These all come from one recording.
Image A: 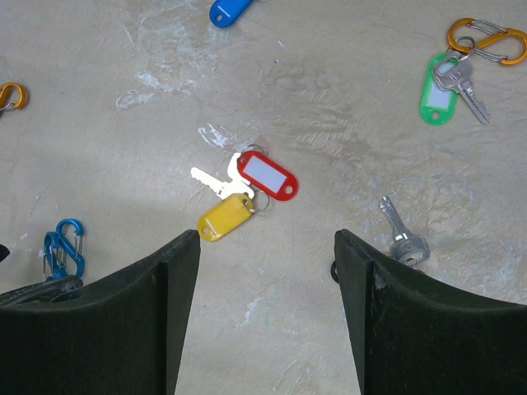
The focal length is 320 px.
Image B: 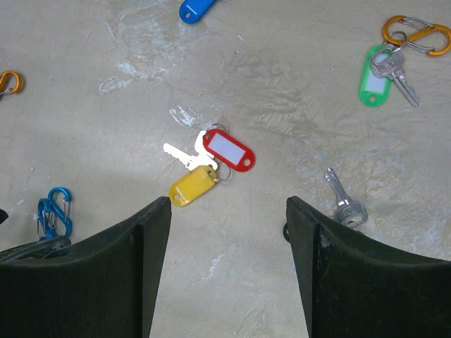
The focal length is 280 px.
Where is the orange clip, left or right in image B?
right

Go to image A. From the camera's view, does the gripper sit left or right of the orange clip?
left

